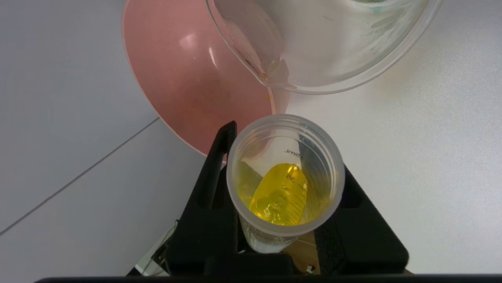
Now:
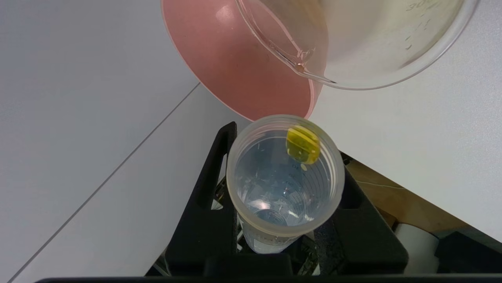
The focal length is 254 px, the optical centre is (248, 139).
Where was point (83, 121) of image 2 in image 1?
[0, 142]
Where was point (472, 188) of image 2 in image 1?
[423, 237]
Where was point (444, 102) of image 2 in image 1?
[394, 146]
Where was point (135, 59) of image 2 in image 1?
[85, 83]
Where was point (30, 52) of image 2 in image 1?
out of view
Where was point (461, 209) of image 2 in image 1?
[414, 261]
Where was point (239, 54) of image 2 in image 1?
[200, 89]
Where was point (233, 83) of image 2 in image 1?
[191, 116]
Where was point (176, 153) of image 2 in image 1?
[116, 197]
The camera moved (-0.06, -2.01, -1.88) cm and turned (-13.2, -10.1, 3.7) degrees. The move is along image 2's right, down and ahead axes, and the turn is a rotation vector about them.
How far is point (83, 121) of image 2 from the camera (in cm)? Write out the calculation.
Match in image 1: (0, 142)
Lens distortion: small
Without the rotation = (0, 142) rotated by (13.2, 10.1, -3.7) degrees = (71, 99)
Disparity in y = 99 − 121 = -22 px
Pixels from centre = 99 − 139 = -40 px
Depth = (focal length × move down − pixels from centre × move ahead) ÷ disparity = (254 × (-2.01) − (-40) × (-1.88)) ÷ (-22) = (-510.54 − 75.2) ÷ (-22) = -585.74 ÷ (-22) = 26.6 cm
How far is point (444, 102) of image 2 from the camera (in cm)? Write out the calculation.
Match in image 1: (394, 146)
Lens distortion: small
Without the rotation = (394, 146) rotated by (13.2, 10.1, -3.7) degrees = (465, 71)
Disparity in y = 71 − 102 = -31 px
Pixels from centre = 71 − 139 = -68 px
Depth = (focal length × move down − pixels from centre × move ahead) ÷ disparity = (254 × (-2.01) − (-68) × (-1.88)) ÷ (-31) = (-510.54 − 127.84) ÷ (-31) = -638.38 ÷ (-31) = 20.6 cm
